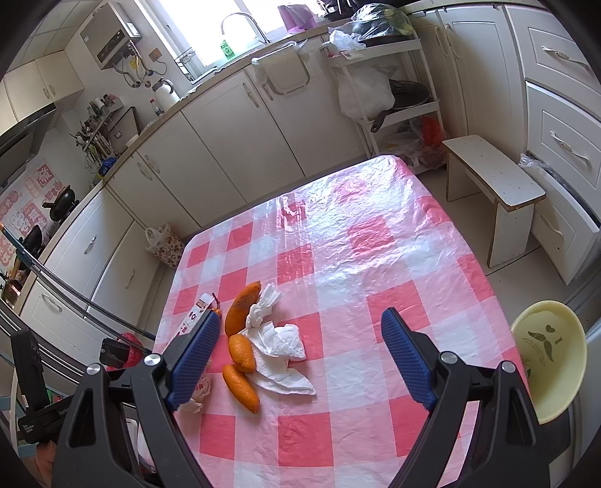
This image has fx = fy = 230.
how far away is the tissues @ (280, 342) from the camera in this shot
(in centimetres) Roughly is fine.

roughly 23 centimetres

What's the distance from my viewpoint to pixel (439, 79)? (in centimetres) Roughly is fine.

roughly 61 centimetres

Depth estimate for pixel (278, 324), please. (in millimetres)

roughly 269 millimetres

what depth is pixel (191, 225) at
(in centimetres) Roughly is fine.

roughly 137 centimetres

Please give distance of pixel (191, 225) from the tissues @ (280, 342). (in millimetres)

roughly 1364 millimetres

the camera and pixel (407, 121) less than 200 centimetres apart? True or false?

true

